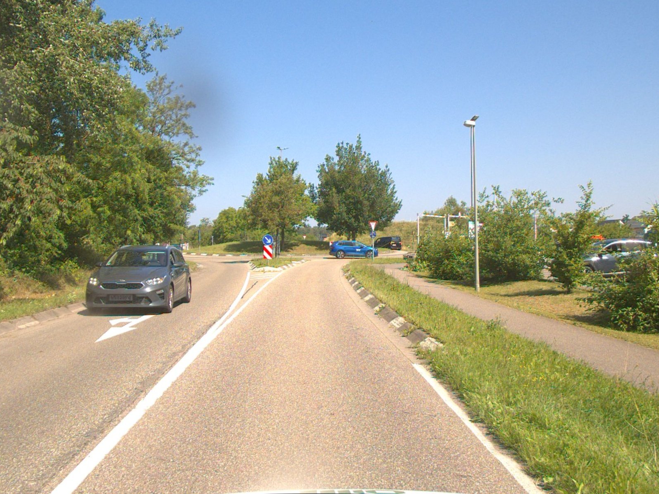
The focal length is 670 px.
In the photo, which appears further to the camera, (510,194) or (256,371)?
(510,194)

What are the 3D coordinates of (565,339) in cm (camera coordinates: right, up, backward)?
(414, -154, -1179)

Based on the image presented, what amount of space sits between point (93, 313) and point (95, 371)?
7206mm

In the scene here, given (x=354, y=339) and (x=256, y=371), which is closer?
(x=256, y=371)

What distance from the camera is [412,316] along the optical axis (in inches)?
492

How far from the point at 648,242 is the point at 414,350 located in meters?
7.95

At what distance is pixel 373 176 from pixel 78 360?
62.5 meters

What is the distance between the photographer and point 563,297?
2082 cm

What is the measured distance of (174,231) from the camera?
44961mm

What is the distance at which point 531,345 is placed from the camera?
9981mm

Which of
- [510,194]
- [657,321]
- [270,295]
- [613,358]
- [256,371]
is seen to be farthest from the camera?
[510,194]

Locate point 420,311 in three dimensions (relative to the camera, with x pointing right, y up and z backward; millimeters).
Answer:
(1806, -1227, -13276)

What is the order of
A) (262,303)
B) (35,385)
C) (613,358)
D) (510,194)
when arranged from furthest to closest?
1. (510,194)
2. (262,303)
3. (613,358)
4. (35,385)

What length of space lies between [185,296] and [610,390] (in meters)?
12.1

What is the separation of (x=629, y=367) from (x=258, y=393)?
17.7 ft

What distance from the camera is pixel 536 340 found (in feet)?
35.0

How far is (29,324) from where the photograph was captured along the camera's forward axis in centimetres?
1219

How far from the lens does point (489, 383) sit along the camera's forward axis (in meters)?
6.77

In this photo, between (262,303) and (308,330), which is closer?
(308,330)

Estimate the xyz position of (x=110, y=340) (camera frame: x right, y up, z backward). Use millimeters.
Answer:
(-3417, -1382, -10301)

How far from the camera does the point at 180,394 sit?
21.8 ft

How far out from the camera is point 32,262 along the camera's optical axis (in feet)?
83.4

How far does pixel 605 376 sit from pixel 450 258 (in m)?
27.0
